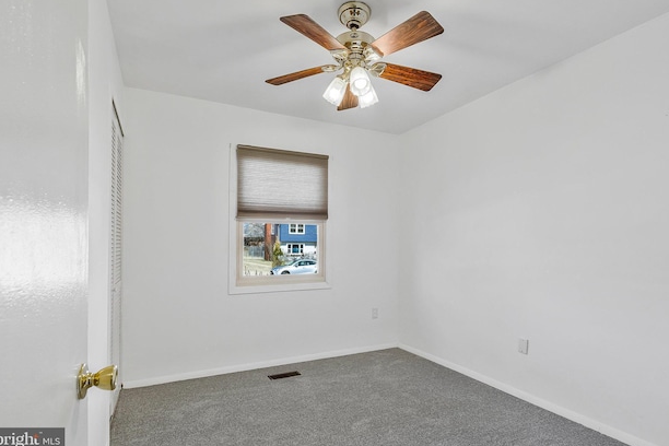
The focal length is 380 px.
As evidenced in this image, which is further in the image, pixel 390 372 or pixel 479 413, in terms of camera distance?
pixel 390 372

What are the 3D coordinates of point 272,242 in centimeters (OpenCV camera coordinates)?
(-66, 20, 410)

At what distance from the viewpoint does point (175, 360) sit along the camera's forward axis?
11.3 ft

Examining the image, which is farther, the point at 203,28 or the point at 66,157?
the point at 203,28

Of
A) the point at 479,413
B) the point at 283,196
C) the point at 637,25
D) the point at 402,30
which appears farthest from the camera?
the point at 283,196

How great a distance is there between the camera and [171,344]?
3441 mm

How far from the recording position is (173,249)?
11.5 feet

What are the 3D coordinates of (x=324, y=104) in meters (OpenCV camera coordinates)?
(-0.10, -1.16, 3.72)

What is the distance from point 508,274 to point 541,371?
2.53ft

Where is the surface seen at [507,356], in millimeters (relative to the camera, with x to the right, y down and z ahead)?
(1460, 1126, 3196)

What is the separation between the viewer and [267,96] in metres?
3.54

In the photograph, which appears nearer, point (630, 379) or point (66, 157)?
point (66, 157)

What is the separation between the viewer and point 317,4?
7.15 ft

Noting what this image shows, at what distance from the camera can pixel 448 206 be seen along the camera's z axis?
391 cm

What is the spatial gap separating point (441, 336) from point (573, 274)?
156 cm

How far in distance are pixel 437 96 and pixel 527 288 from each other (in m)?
1.85

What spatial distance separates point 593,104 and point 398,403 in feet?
8.51

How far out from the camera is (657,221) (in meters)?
2.28

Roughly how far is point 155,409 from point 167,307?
0.88m

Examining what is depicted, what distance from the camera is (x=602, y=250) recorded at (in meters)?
2.56

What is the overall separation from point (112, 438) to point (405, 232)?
3328mm

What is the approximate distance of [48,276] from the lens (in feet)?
1.74

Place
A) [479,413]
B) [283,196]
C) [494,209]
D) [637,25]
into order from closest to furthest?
[637,25] → [479,413] → [494,209] → [283,196]
